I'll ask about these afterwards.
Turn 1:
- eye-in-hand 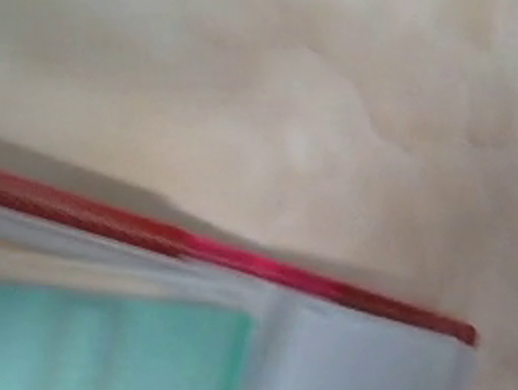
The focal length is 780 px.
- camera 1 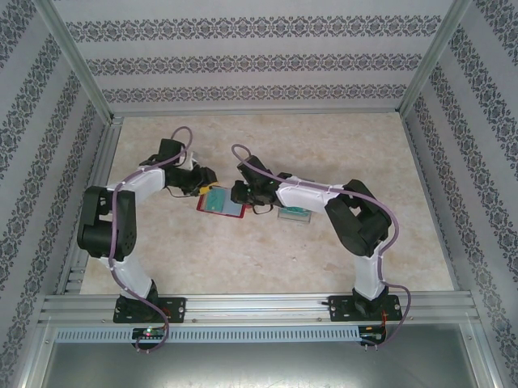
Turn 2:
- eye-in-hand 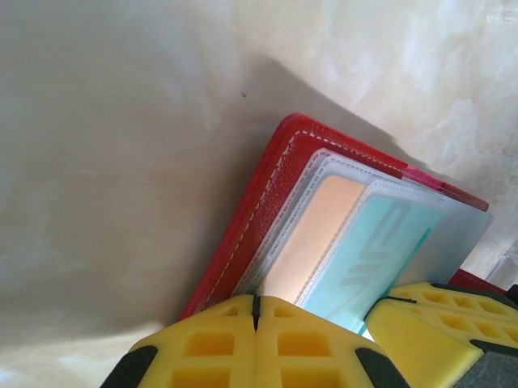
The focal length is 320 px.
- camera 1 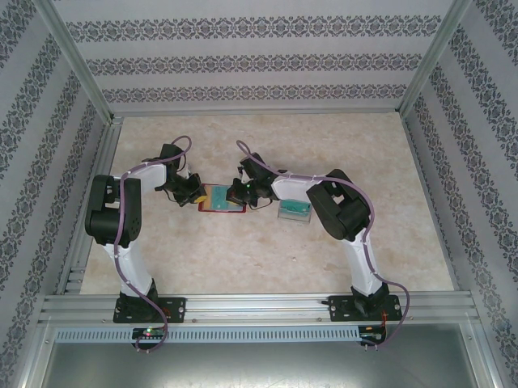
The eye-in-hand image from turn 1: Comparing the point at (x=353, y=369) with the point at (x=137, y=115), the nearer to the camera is the point at (x=137, y=115).
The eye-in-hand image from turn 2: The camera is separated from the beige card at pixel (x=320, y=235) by 9.2cm.
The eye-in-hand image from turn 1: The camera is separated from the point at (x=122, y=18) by 13.5cm.
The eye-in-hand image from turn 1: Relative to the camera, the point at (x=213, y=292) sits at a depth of 14.2cm.
